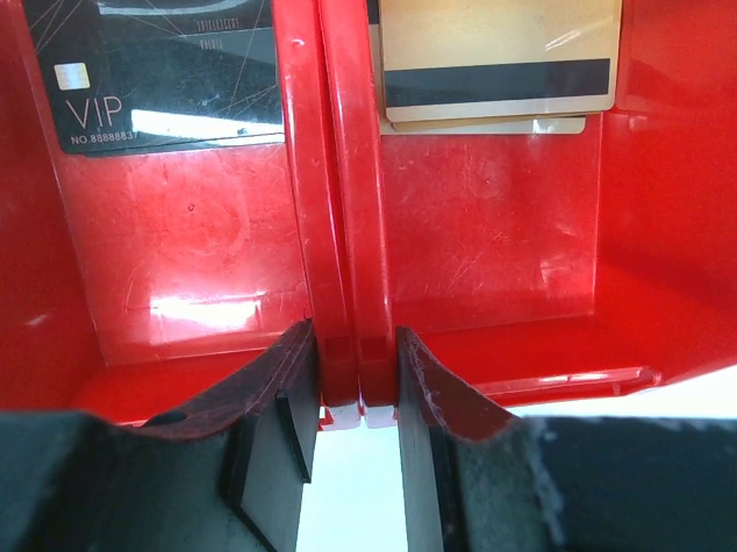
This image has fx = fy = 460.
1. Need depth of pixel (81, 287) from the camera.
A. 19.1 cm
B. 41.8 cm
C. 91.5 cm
A
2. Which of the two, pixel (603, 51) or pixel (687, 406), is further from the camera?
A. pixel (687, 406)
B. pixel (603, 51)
A
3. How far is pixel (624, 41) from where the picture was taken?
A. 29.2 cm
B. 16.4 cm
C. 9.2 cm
B
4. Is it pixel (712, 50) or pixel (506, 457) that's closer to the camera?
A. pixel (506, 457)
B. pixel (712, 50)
A
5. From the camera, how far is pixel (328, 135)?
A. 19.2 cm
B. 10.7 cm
B
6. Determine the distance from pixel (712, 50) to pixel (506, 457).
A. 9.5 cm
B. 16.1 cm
B
